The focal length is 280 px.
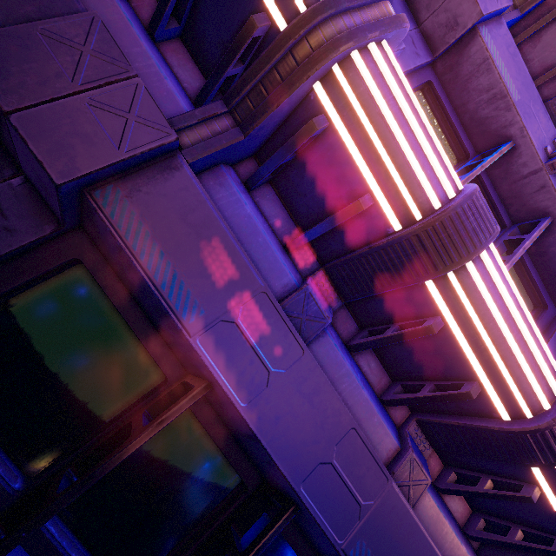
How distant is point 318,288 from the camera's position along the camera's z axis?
8.48 ft

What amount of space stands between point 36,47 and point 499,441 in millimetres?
4274

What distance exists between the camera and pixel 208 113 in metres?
2.02

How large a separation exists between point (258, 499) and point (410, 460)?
1.42 meters

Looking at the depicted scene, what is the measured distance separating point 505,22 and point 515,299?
3912 millimetres

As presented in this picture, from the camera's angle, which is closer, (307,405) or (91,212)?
(91,212)

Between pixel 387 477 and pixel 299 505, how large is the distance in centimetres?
75

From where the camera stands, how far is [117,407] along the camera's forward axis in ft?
7.29

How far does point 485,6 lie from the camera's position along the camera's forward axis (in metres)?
3.24

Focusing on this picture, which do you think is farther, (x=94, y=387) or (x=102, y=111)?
(x=94, y=387)

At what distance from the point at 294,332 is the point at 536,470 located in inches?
96.0

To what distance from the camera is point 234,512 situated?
2.28m

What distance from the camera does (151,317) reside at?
2105 millimetres

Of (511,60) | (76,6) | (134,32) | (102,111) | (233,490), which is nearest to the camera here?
(102,111)

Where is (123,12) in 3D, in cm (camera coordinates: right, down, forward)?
(-119, -205, 215)

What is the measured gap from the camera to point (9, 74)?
1.49 meters

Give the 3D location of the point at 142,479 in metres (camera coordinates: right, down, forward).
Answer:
(-1.08, 1.61, 2.23)

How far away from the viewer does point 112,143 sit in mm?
1637

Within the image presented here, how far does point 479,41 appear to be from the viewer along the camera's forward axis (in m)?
3.41

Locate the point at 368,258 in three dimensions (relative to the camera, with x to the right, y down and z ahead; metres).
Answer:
(0.75, -0.16, 2.29)

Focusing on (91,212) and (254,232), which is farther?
(254,232)

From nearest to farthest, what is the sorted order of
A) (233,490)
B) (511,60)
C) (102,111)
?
(102,111) < (233,490) < (511,60)

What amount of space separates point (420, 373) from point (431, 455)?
110 centimetres
